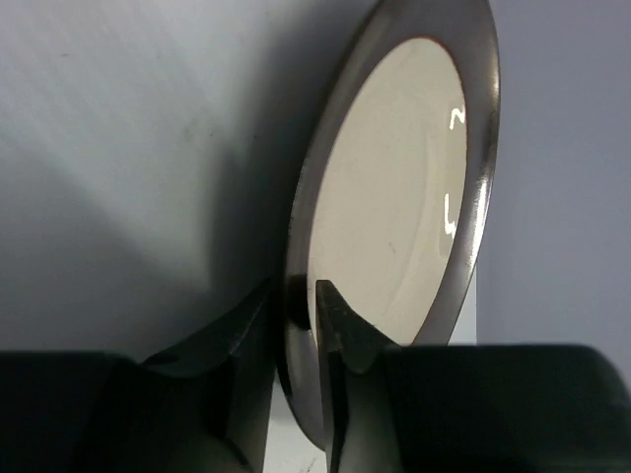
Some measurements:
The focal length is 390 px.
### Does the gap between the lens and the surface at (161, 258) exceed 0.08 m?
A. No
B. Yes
B.

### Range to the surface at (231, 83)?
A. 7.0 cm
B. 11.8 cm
B.

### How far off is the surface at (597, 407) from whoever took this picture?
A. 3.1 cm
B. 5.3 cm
A.

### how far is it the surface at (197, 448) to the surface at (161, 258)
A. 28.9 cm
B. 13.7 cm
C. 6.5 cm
C.

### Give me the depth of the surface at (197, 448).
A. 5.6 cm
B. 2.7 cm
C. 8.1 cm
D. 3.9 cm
A.

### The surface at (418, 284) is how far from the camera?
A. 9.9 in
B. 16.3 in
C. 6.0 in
A.

